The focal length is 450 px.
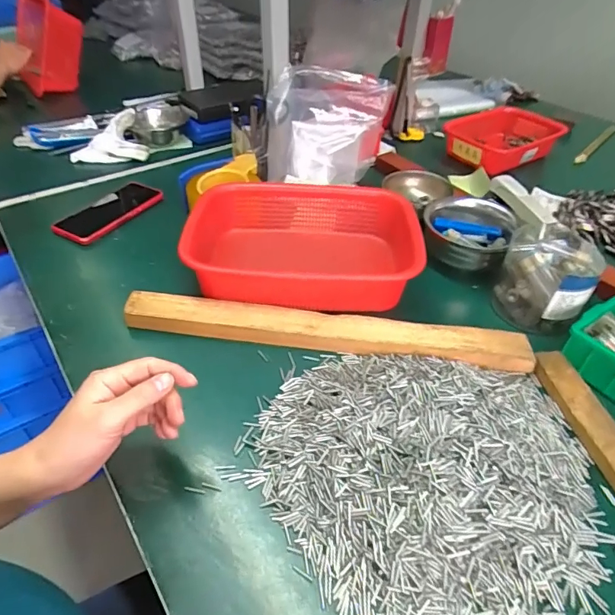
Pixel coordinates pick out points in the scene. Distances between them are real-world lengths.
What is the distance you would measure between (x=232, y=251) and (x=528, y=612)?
0.53 m

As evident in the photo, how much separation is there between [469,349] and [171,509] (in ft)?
1.08

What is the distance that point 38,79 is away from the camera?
1149 millimetres

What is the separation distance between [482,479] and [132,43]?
152.8cm

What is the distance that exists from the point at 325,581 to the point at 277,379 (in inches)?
7.56

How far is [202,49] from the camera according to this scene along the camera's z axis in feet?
4.05

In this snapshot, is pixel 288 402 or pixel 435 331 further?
pixel 435 331

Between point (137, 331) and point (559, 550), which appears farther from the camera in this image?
point (137, 331)

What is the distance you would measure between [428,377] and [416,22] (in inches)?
29.97

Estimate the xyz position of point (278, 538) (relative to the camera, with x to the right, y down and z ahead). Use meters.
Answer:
(-0.023, 0.183, 0.362)

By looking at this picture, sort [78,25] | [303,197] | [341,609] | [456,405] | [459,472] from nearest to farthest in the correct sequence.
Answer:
[341,609]
[459,472]
[456,405]
[303,197]
[78,25]

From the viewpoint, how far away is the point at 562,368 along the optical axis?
476 millimetres

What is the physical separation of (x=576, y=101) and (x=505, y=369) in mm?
1457

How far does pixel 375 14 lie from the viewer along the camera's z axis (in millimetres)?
949

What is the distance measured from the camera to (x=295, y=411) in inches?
17.29

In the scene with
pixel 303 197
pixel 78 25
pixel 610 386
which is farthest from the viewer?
pixel 78 25

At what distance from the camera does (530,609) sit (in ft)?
1.08

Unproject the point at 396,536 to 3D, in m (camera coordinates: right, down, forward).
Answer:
(0.067, 0.172, 0.346)

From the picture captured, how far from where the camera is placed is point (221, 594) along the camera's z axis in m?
0.33

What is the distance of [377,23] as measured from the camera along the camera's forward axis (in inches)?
38.32

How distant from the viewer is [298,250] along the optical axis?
677 millimetres

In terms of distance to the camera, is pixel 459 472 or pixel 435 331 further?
pixel 435 331

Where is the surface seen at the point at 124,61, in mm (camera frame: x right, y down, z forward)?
(-576, -776, 1394)
